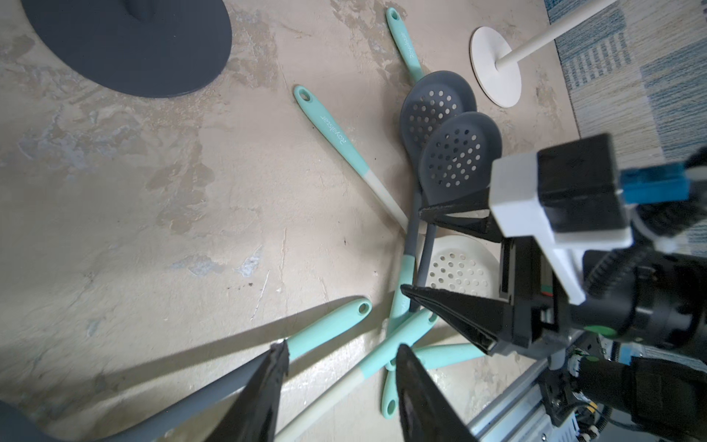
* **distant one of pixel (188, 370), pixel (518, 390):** pixel (518, 390)
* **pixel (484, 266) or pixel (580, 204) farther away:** pixel (484, 266)
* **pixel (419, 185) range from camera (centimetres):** 30.6
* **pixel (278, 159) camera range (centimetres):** 24.3
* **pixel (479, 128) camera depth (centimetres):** 28.3
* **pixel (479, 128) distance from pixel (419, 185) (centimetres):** 8.8
